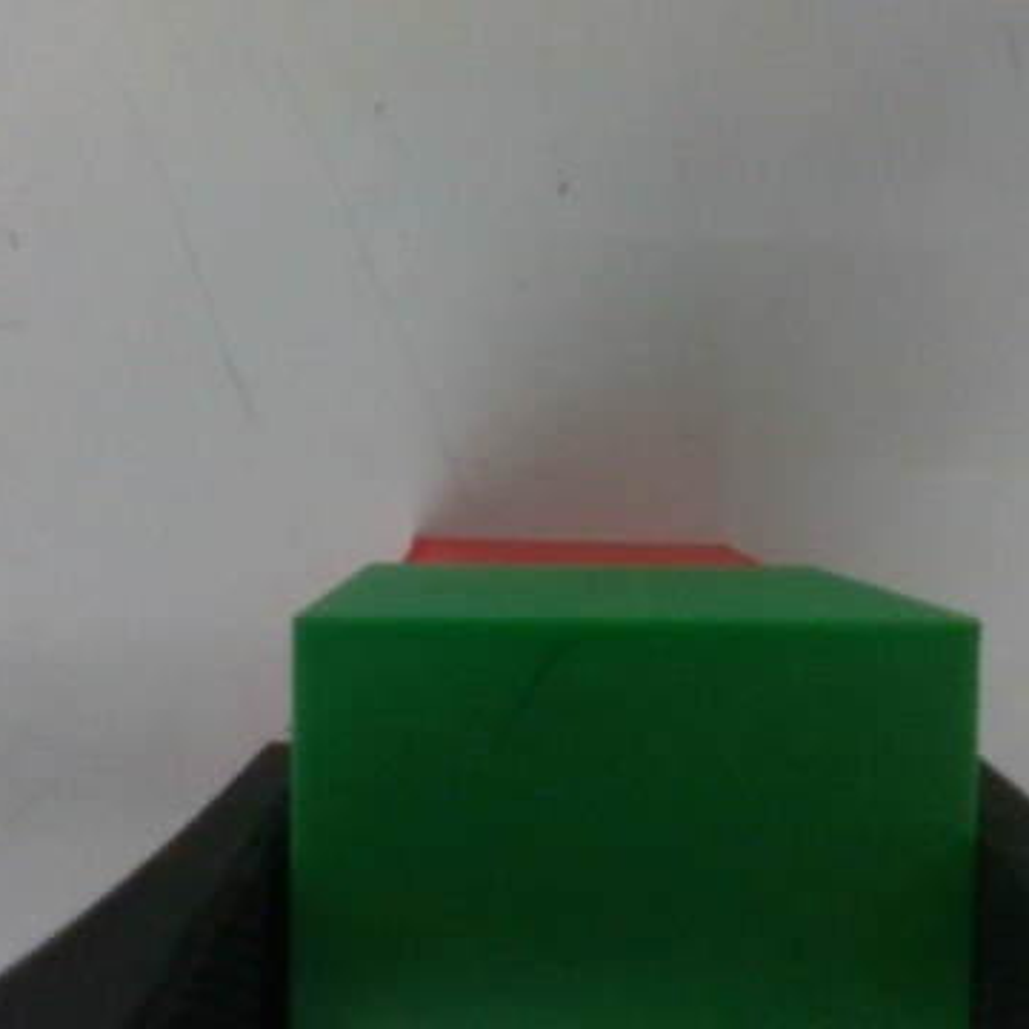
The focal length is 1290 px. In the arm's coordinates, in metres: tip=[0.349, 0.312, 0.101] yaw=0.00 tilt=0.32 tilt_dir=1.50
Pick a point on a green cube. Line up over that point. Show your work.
Green cube: at (638, 758)
Spot straight below the gripper: (607, 856)
Gap right in the image: about 0.001 m
Gap up in the image: about 0.013 m
Image right, in the arm's axes = (cos(yaw), sin(yaw)) = (cos(0.00), sin(0.00)) = (1.000, 0.000)
Image up, in the arm's axes = (-sin(yaw), cos(yaw)) = (0.000, 1.000)
Move = gap right * image right + gap up * image up = 0.001 * (1.000, 0.000) + 0.013 * (0.000, 1.000) = (0.001, 0.013) m
Target = tip + move = (0.349, 0.312) + (0.001, 0.013) = (0.350, 0.325) m
Length of the move = sqrt(0.001^2 + 0.013^2) = 0.013 m
Lined up to begin with (within 0.02 m)? 0.013 < 0.02, so yes
